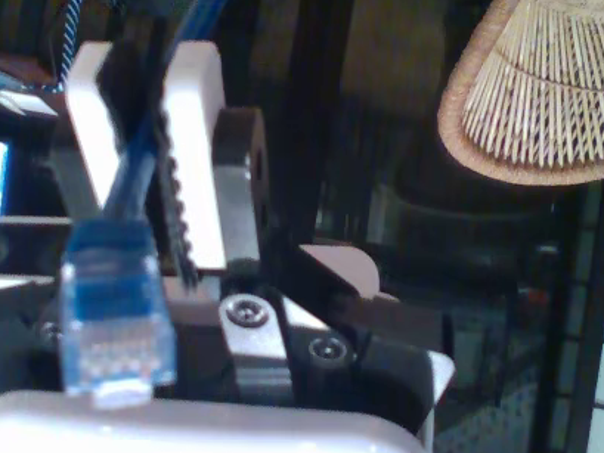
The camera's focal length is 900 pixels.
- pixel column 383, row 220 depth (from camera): 2.46 meters
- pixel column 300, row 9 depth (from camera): 2.48 meters
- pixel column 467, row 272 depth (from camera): 2.45 meters
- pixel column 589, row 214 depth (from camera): 2.37 meters
